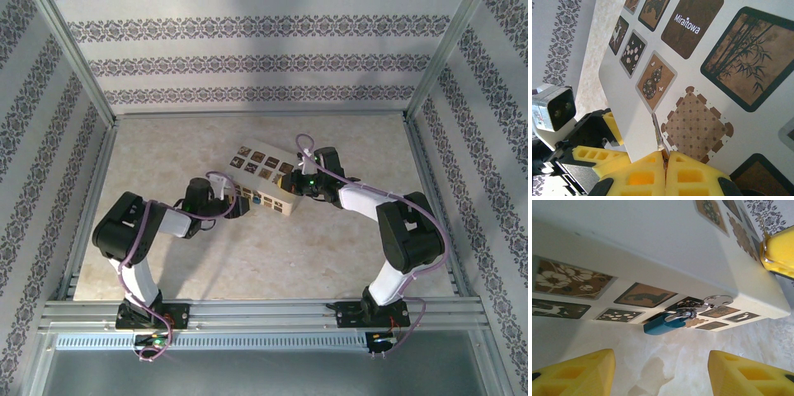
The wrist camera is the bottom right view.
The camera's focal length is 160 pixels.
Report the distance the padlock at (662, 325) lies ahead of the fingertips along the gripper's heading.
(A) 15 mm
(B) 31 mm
(B)
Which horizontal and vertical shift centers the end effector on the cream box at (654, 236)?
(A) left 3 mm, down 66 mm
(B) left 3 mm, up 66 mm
(B)
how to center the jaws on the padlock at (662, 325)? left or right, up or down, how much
right 1 mm, up 1 mm
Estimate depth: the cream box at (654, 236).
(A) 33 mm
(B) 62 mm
(B)
